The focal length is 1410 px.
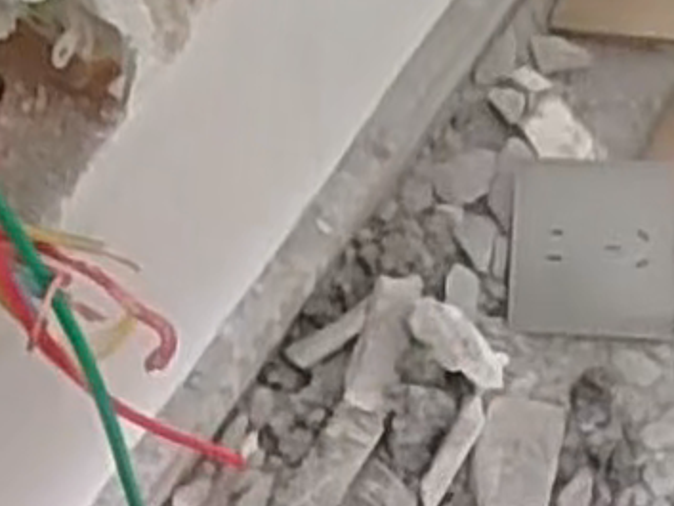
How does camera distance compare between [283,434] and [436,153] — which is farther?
[436,153]

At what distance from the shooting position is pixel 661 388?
67.2 centimetres

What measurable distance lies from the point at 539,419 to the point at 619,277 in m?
0.085

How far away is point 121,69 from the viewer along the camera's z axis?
37.5cm

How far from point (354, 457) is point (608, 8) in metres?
0.272

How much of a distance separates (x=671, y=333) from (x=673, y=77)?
0.476ft

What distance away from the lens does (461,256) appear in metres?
0.677

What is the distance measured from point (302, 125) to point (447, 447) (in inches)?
6.65

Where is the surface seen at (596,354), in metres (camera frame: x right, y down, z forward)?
(0.126, 0.049, 0.677)

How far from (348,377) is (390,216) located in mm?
90

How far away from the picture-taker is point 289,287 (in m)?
0.619

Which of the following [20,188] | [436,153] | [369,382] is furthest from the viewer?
[436,153]

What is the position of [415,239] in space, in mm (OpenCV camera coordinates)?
(38, -6, 679)

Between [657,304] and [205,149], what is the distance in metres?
0.305

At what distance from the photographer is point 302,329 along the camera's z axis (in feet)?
2.156

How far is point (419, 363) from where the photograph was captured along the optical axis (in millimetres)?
645

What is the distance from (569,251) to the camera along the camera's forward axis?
677 mm

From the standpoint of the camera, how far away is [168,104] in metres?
0.407

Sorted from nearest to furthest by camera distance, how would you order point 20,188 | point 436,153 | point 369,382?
point 20,188, point 369,382, point 436,153

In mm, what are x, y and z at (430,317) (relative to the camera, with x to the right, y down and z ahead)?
(43, 30, 639)

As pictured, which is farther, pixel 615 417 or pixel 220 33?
pixel 615 417

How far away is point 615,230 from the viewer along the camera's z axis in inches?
26.62
